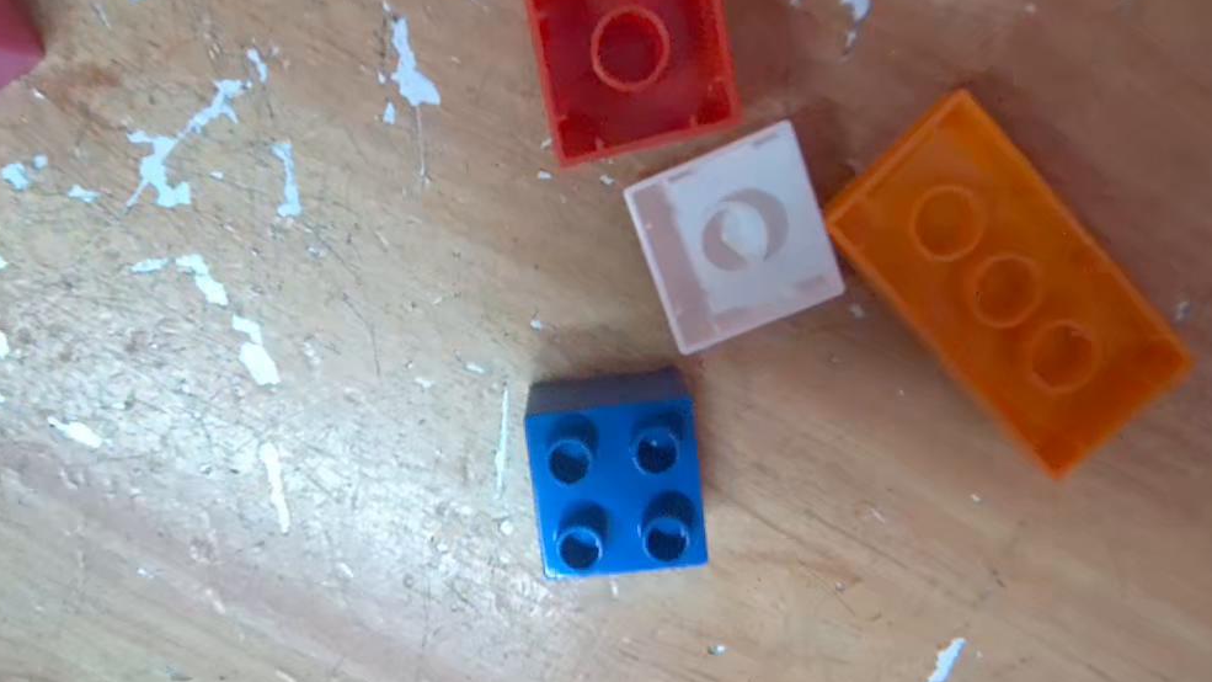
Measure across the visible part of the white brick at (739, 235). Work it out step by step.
Physical span ≈ 3.2 cm
Edges: (651, 267), (819, 208)
Span in pixels = √((819 − 651)² + (267 − 208)²) = 178 px
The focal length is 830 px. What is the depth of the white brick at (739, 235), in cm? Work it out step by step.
Depth = focal length × physical span / span in pixels = 830 × 3.2 / 178 = 14.9 cm
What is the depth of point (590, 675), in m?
0.185
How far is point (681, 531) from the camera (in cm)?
15.6
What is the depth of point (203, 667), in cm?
19.1
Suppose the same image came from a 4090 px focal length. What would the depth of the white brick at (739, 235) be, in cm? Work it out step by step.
Depth = focal length × physical span / span in pixels = 4090 × 3.2 / 178 = 73.5 cm
